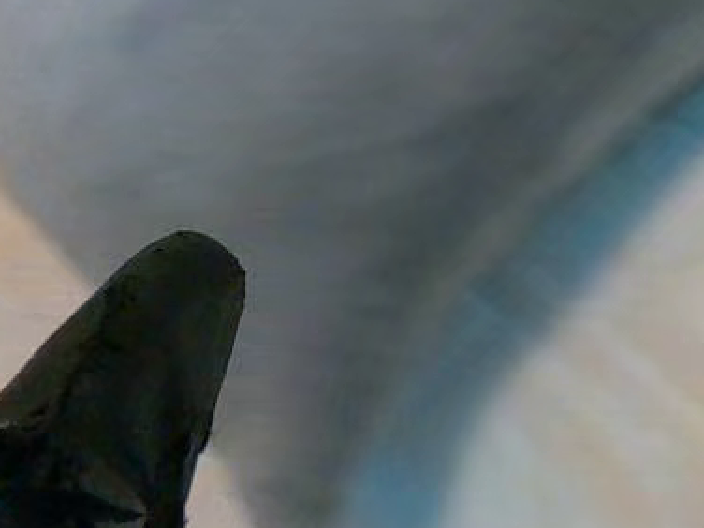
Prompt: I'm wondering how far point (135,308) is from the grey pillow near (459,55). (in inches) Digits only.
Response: 4.6

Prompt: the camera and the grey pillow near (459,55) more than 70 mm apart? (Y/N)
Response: Y

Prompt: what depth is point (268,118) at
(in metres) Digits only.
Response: 0.178

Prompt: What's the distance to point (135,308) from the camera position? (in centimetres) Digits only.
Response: 8.1

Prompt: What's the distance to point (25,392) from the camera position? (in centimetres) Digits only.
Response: 7.0

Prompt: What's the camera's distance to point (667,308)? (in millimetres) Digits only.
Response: 239

